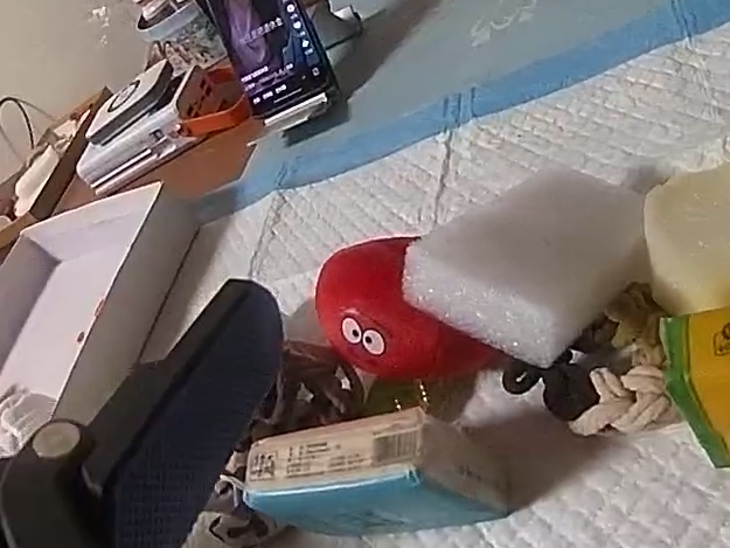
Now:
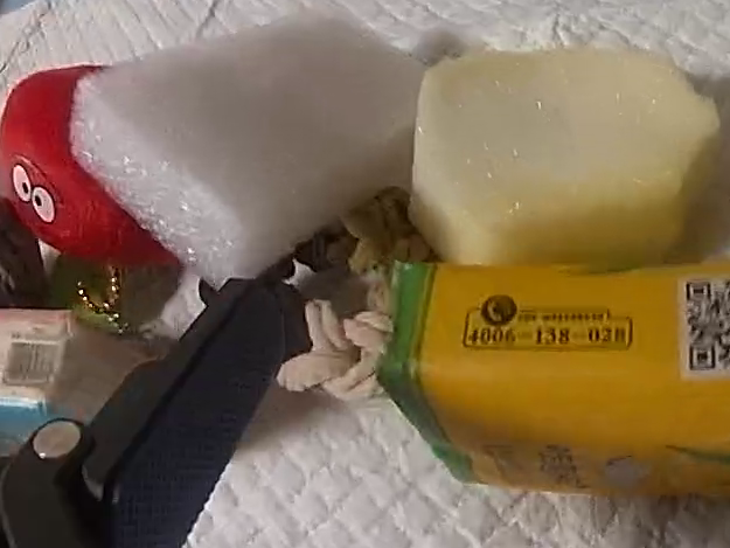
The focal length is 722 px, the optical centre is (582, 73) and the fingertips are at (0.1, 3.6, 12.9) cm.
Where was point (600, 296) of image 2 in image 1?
out of view
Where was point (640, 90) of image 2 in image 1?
out of view
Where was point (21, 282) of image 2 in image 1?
[348, 405]
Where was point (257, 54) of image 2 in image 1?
[527, 206]
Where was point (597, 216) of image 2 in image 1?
out of view
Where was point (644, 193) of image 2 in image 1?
out of view
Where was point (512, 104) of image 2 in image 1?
[709, 207]
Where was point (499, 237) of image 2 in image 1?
[720, 295]
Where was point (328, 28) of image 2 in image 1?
[566, 180]
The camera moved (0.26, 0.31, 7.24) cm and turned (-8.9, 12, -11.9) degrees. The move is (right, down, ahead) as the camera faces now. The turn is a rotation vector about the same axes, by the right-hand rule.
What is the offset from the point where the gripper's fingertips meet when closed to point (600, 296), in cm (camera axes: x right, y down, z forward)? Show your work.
Same point in image 1: out of view, so can't triangulate
Depth by eye ≈ 10.5 cm
Right of the camera = (x - centre x) × depth / focal length = (600 - 582) × 10.5 / 722 = 0.3 cm
Down from the camera = (y - centre y) × depth / focal length = (296 - 73) × 10.5 / 722 = 3.2 cm
From the fingertips = (right, down, depth) - fingertips = (0.3, 3.2, 10.5) - (0.1, 3.6, 12.9) = (0.2, -0.4, -2.4) cm
Would closing now pinch that exact spot? yes
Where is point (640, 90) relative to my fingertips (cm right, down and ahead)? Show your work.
Same point in image 1: out of view, so can't triangulate
Depth by eye ≈ 16.5 cm
Right of the camera = (x - centre x) × depth / focal length = (640 - 582) × 16.5 / 722 = 1.3 cm
Down from the camera = (y - centre y) × depth / focal length = (90 - 73) × 16.5 / 722 = 0.4 cm
From the fingertips = (right, down, depth) - fingertips = (1.3, 0.4, 16.5) - (0.1, 3.6, 12.9) = (1.2, -3.2, 3.6) cm
Would closing now pinch that exact spot? no
